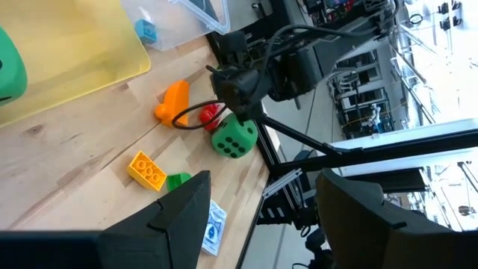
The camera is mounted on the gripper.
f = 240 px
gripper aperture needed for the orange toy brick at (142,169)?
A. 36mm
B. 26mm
A.
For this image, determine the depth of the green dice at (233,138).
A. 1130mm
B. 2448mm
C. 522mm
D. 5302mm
C.
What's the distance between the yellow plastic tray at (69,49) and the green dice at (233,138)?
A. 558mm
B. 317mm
B.
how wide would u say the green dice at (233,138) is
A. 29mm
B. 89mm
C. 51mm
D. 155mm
B.
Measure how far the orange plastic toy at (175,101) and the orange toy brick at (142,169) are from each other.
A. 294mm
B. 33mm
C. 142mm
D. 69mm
C.
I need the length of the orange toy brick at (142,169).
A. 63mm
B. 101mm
A.
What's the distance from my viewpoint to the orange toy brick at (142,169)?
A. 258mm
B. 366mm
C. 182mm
B.
